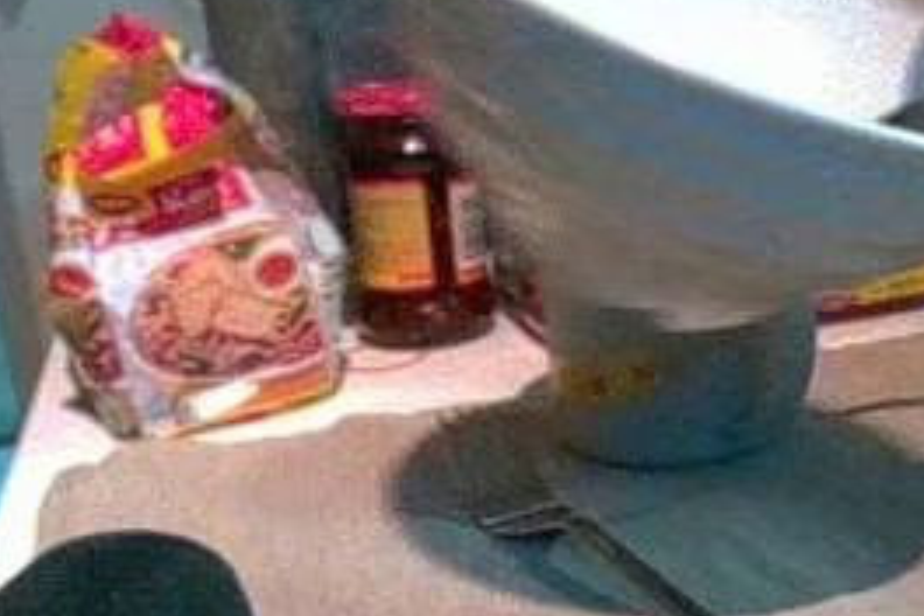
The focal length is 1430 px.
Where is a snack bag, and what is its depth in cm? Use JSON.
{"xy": [197, 260], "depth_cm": 50.7}
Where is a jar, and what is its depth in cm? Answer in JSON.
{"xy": [414, 208], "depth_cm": 57.4}
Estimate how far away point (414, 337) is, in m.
0.590
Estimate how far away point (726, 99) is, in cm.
25.6
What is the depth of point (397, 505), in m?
0.433
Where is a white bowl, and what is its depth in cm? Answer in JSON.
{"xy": [663, 85], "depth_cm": 25.9}
